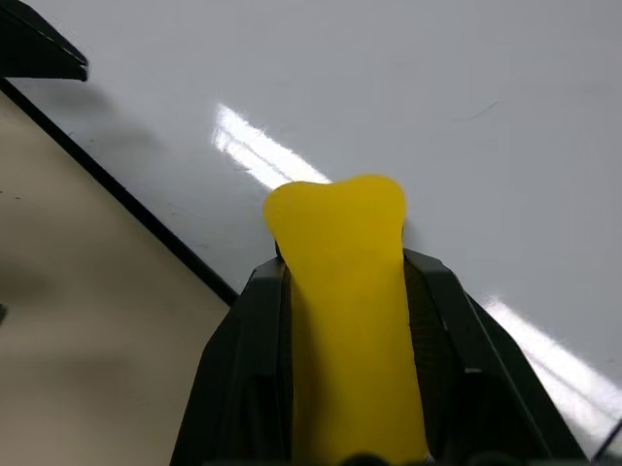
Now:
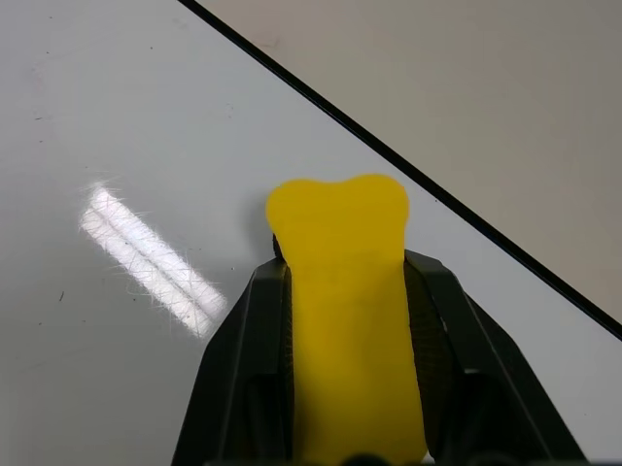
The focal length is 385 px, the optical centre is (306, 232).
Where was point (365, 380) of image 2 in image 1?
moved
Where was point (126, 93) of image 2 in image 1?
out of view
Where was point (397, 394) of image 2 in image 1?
moved
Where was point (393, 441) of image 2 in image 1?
moved
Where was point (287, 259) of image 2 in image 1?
on the gripper
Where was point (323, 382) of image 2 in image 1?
moved
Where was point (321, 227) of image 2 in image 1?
moved
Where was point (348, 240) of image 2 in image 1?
moved
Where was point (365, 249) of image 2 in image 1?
moved
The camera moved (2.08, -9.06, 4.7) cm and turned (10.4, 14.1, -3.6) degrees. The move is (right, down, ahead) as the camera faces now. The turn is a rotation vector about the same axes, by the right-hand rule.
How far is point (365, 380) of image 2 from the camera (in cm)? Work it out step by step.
In image 1: it moved, so can't triangulate
Depth ≈ 8.1 cm
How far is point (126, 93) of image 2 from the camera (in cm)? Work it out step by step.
In image 1: out of view, so can't triangulate
Depth ≈ 12.7 cm
